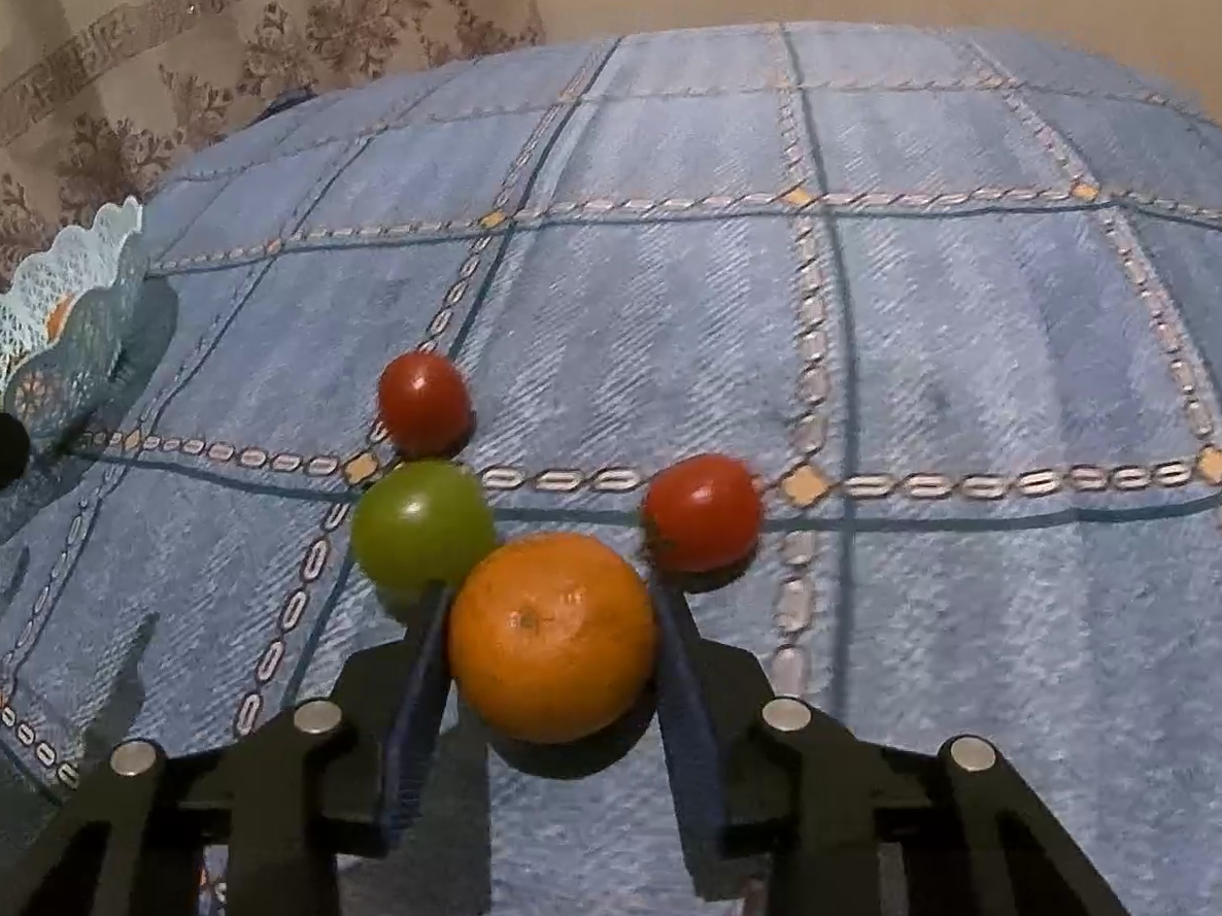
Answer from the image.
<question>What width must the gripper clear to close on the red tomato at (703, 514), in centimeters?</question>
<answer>Around 2.5 cm</answer>
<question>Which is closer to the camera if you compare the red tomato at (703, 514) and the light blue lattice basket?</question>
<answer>The red tomato</answer>
